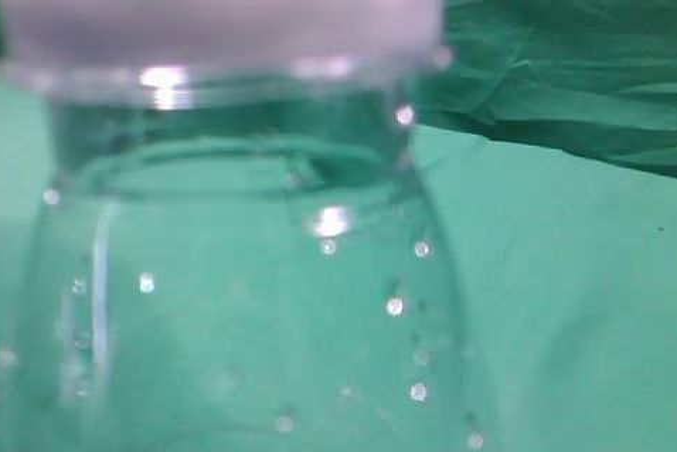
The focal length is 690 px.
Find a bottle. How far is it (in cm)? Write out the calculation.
Location: (242, 374)
Endpoints: (4, 340), (469, 340)
Size in the image = 469 - 4 = 465 px
True size ≈ 20.9 cm
Distance = focal length * true size / size in the image = 690 * 20.9 / 465 = 31.0 cm
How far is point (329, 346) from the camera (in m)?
0.303
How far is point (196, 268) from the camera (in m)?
0.357
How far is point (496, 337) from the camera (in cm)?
29.3
